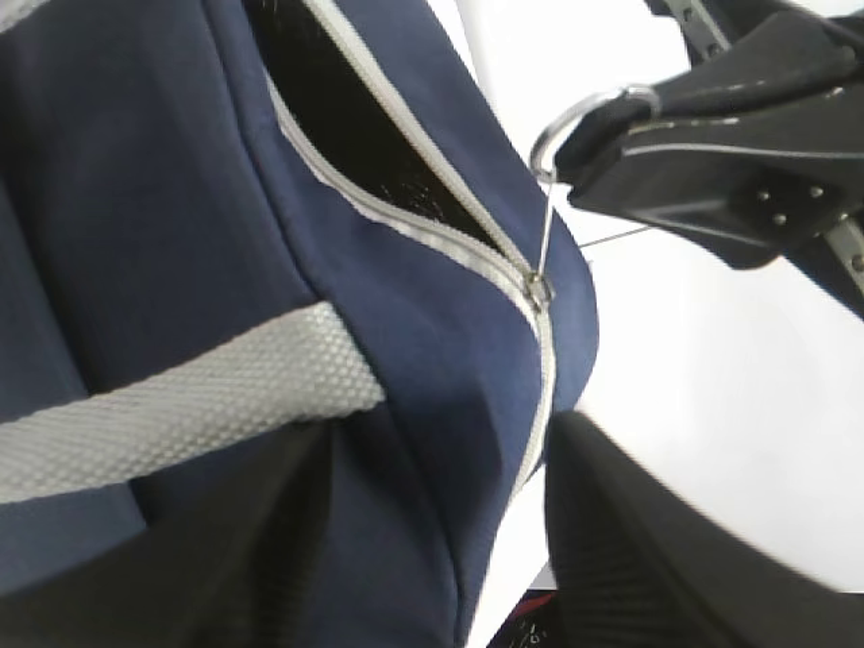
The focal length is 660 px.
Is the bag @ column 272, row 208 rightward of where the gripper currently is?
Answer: No.
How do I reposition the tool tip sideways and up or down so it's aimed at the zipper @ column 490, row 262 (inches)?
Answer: Shift 0.3 inches to the right and 1.5 inches up.
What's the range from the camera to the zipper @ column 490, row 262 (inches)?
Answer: It's about 5.0 inches away.
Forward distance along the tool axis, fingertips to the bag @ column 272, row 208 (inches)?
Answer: 0.6 inches from the fingertips.
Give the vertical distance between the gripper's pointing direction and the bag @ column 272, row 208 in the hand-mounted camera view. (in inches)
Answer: 2.0 inches up in the tool frame.
